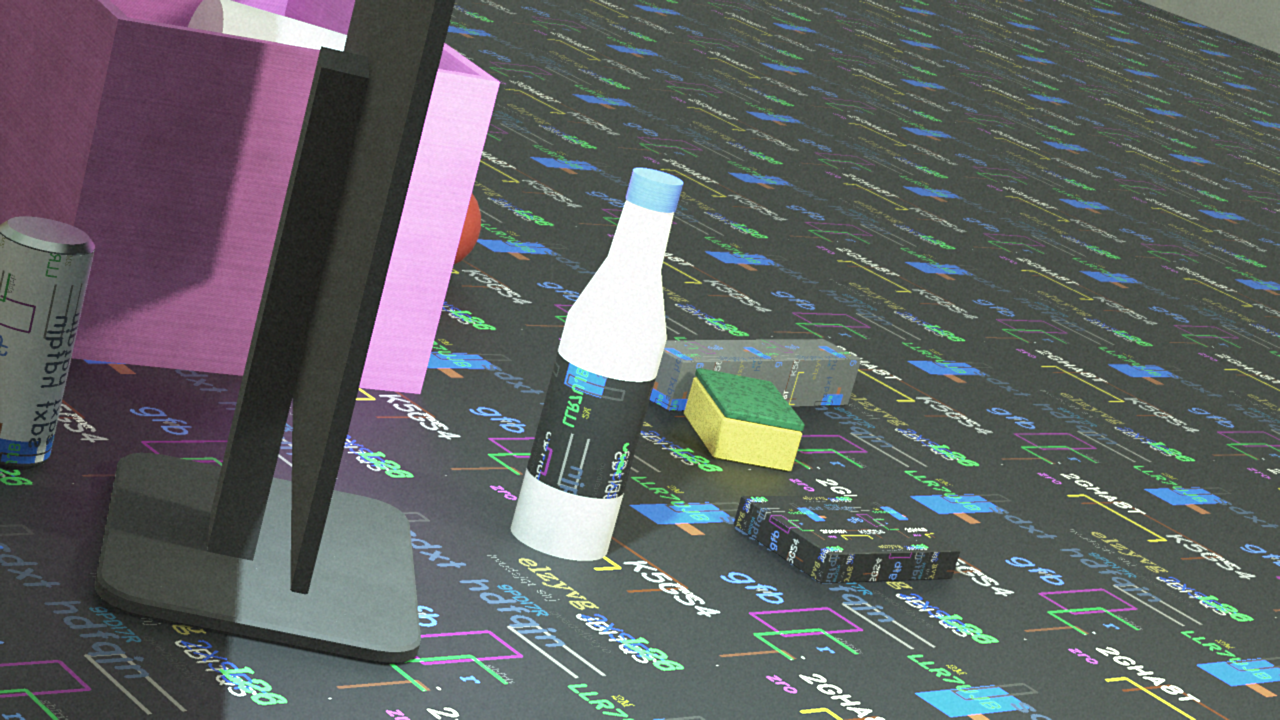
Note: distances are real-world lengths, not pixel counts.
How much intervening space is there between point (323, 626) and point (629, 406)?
10.82 inches

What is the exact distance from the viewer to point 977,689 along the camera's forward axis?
162.1 cm

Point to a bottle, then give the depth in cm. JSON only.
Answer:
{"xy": [601, 385], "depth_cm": 161.8}

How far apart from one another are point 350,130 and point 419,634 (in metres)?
0.265

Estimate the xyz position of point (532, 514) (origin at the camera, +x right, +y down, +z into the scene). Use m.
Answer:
(-0.064, 0.091, 1.649)

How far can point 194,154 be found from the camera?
1744 mm

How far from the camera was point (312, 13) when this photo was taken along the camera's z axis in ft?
6.846

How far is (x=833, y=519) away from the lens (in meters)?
1.786

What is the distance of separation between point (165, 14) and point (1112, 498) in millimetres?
797

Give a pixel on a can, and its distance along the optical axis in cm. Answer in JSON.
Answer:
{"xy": [37, 330], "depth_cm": 152.3}

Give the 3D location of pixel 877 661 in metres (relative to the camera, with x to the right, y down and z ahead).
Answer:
(0.138, 0.176, 1.622)

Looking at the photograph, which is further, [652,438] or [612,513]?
[652,438]

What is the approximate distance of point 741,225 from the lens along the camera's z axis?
8.638ft

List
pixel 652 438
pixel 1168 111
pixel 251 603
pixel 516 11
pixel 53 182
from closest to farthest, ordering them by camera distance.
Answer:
pixel 251 603
pixel 53 182
pixel 652 438
pixel 516 11
pixel 1168 111

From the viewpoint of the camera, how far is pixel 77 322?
154.4 cm

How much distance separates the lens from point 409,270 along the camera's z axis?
184.0 cm

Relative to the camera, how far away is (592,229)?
2459 millimetres

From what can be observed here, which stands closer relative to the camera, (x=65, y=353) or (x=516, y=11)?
(x=65, y=353)

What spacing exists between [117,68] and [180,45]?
4.1 centimetres
